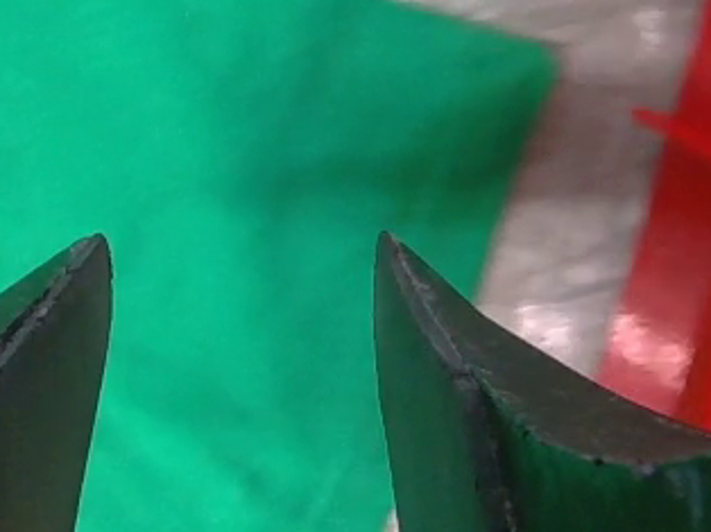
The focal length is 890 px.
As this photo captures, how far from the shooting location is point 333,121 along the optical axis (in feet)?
0.67

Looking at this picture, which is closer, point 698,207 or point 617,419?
point 617,419

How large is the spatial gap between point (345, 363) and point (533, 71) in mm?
84

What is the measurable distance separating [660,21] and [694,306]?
0.06m

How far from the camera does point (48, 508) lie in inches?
4.43

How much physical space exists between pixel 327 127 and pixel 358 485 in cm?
9.6

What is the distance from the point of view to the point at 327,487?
0.24m

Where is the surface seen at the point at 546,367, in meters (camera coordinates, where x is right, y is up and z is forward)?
(0.020, -0.010, 0.097)

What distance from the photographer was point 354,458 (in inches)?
9.38

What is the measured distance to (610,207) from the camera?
0.721 feet

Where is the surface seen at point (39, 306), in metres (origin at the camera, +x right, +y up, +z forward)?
(-0.040, -0.005, 0.110)

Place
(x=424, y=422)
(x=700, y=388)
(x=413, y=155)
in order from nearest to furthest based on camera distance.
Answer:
(x=424, y=422) → (x=700, y=388) → (x=413, y=155)

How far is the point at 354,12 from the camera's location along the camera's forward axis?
0.639 ft

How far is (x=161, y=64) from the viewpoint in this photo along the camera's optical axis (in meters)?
0.19

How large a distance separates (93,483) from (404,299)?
0.479ft

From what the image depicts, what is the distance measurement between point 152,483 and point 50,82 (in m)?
0.11

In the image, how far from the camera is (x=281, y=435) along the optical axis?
23.4 centimetres

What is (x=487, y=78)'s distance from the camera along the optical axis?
204 millimetres

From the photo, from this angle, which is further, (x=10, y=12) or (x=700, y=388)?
(x=10, y=12)

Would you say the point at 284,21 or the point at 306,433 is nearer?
the point at 284,21

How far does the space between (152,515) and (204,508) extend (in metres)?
0.01

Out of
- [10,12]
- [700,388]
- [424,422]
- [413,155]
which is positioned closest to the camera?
[424,422]

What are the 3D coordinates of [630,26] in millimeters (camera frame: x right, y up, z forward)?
(62, 55, 204)
